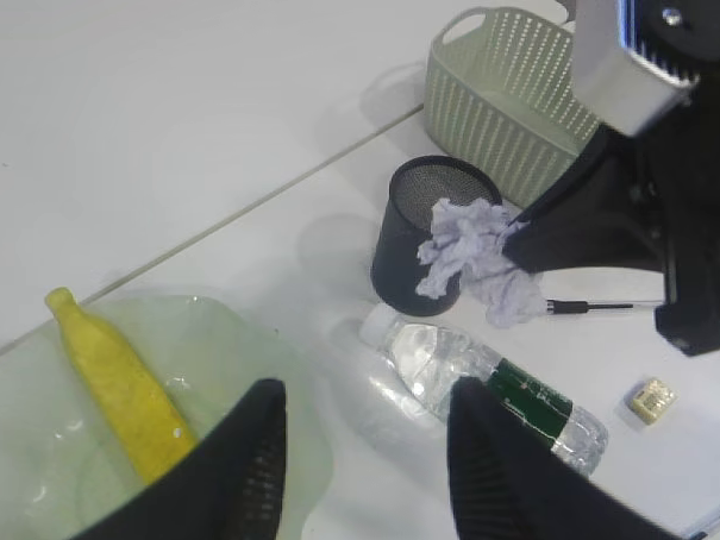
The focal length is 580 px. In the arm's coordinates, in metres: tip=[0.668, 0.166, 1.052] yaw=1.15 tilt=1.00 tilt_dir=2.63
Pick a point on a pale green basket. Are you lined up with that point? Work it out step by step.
Pale green basket: pixel (504, 112)
Going straight down, the gripper lands: below the picture
Offset right in the picture ≈ 0.145 m
Offset up in the picture ≈ 0.351 m
Picture right, in the arm's axes = (cos(yaw), sin(yaw)) = (cos(1.15), sin(1.15)) = (0.408, 0.913)
Picture up, in the arm's axes = (-sin(yaw), cos(yaw)) = (-0.913, 0.408)
Move = offset right × picture right + offset up × picture up = 0.145 × (0.408, 0.913) + 0.351 × (-0.913, 0.408) = (-0.261, 0.276) m
Goal = tip + move = (0.668, 0.166) + (-0.261, 0.276) = (0.407, 0.442) m
Length of the move = √((-0.261)² + 0.276²) = 0.380 m
Lined up (within 0.02 m)? 0.380 ≥ 0.02, so no
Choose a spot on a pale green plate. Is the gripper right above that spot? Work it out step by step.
Pale green plate: pixel (54, 470)
Going straight down, the gripper lands: below the picture
Offset right in the picture ≈ -0.155 m
Offset up in the picture ≈ 0.064 m
Picture right, in the arm's axes = (cos(yaw), sin(yaw)) = (cos(1.15), sin(1.15)) = (0.408, 0.913)
Picture up, in the arm's axes = (-sin(yaw), cos(yaw)) = (-0.913, 0.408)
Move = offset right × picture right + offset up × picture up = -0.155 × (0.408, 0.913) + 0.064 × (-0.913, 0.408) = (-0.122, -0.115) m
Goal = tip + move = (0.668, 0.166) + (-0.122, -0.115) = (0.546, 0.051) m
Length of the move = √((-0.122)² + (-0.115)²) = 0.168 m
Lined up (within 0.02 m)? 0.168 ≥ 0.02, so no
